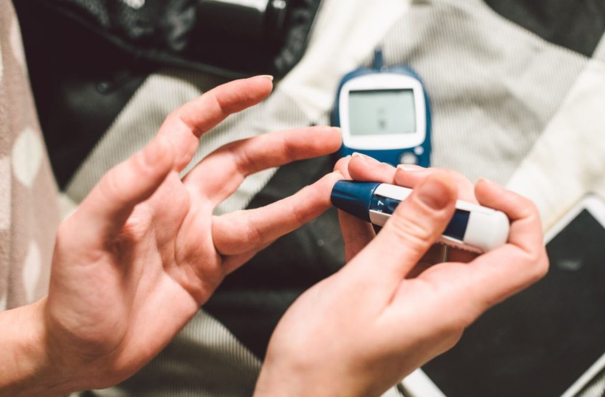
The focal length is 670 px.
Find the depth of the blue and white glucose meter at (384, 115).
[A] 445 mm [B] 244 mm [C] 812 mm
[A]
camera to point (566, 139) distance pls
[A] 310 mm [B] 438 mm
[B]
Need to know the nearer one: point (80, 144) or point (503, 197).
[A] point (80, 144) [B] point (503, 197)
[B]
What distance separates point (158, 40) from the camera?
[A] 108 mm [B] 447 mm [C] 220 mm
[B]
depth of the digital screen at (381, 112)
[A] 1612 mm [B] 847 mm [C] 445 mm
[C]
